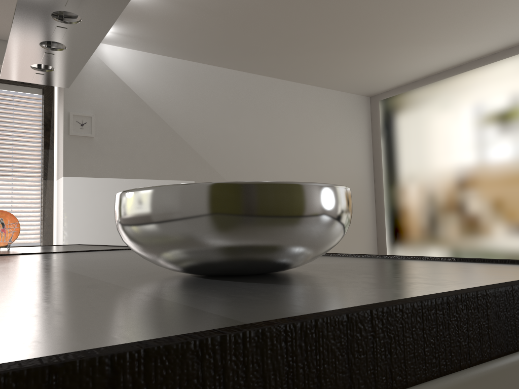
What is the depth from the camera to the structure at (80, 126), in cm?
352.0
